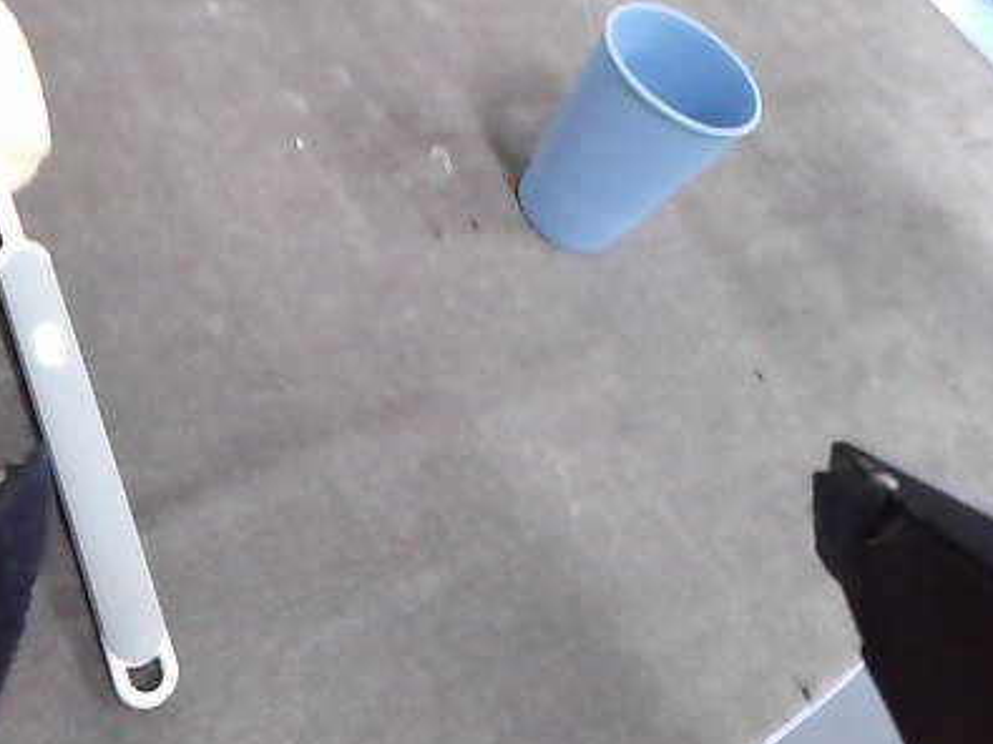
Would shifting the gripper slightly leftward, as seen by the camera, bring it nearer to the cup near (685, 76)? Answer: No.
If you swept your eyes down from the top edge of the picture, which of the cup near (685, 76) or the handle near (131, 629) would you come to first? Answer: The cup.
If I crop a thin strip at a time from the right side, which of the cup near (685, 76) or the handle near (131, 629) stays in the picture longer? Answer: The handle.
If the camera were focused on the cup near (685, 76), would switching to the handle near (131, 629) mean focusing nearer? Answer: Yes.
